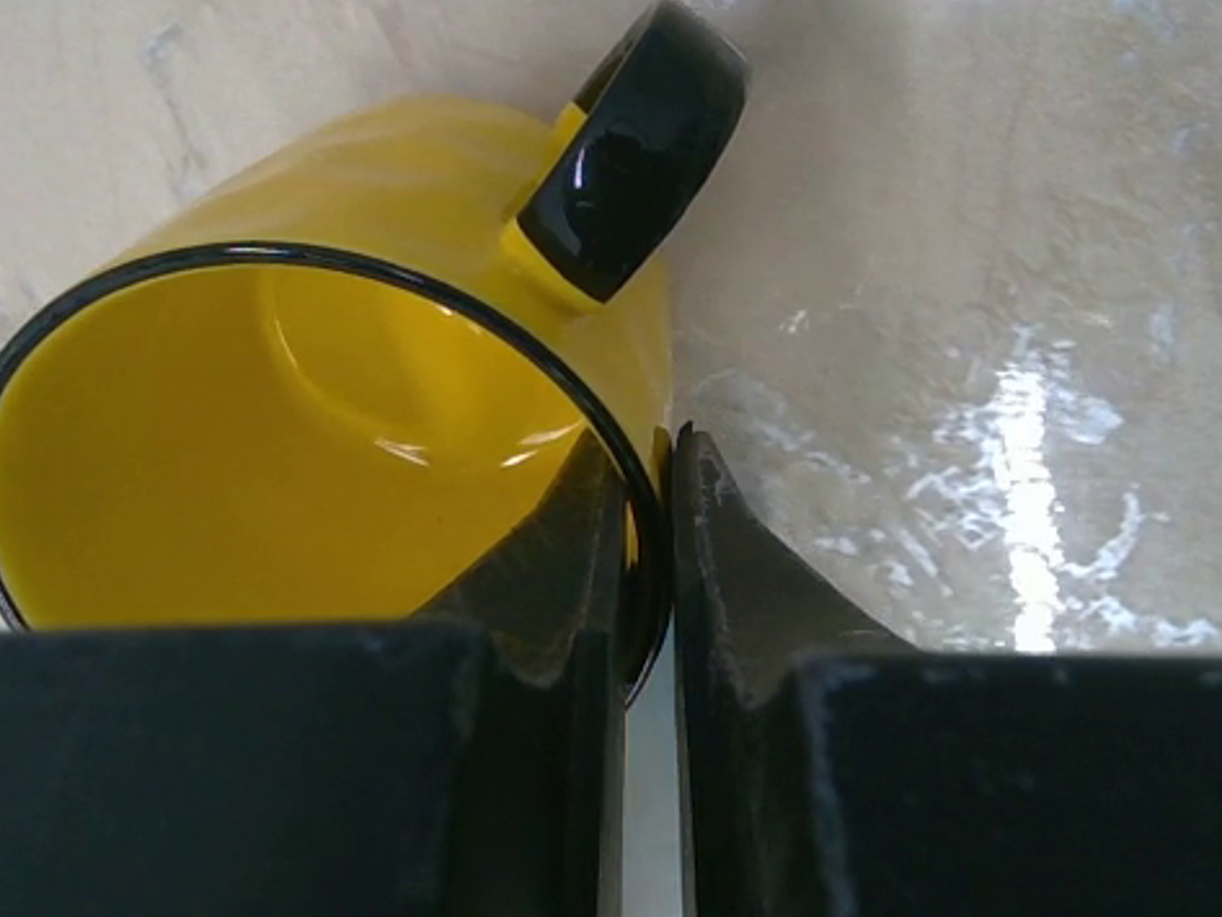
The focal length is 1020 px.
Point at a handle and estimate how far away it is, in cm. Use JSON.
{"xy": [662, 102], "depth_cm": 11.1}
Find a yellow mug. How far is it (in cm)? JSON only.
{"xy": [285, 417], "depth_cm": 17.7}
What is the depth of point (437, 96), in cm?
21.7
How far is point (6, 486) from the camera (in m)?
0.125
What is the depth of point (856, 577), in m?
0.223
